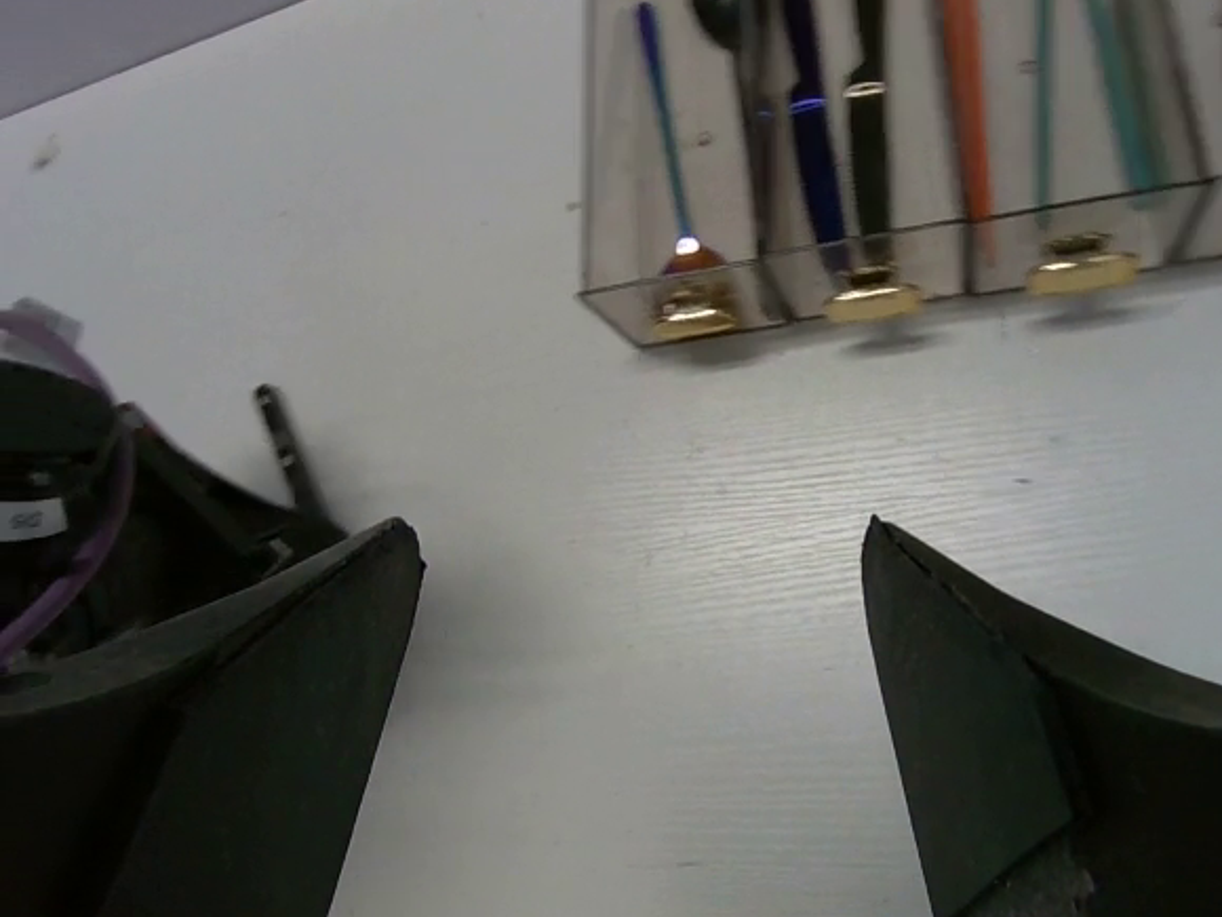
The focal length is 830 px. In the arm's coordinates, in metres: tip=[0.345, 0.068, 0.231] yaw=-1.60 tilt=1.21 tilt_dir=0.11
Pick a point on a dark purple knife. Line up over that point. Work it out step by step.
Dark purple knife: pixel (816, 167)
Where the gripper would land: (835, 634)
Gap right in the picture ≈ 0.003 m
Gap up in the picture ≈ 0.219 m
Picture right, in the arm's axes = (cos(yaw), sin(yaw)) = (cos(-1.60), sin(-1.60)) = (-0.029, -1.000)
Picture up, in the arm's axes = (-sin(yaw), cos(yaw)) = (1.000, -0.029)
Move = gap right * picture right + gap up * picture up = 0.003 * (-0.029, -1.000) + 0.219 * (1.000, -0.029) = (0.219, -0.009) m
Goal = tip + move = (0.345, 0.068) + (0.219, -0.009) = (0.564, 0.059) m
Length of the move = sqrt(0.219^2 + (-0.009)^2) = 0.219 m
Lined up before the move (within 0.02 m)? 0.219 >= 0.02, so no
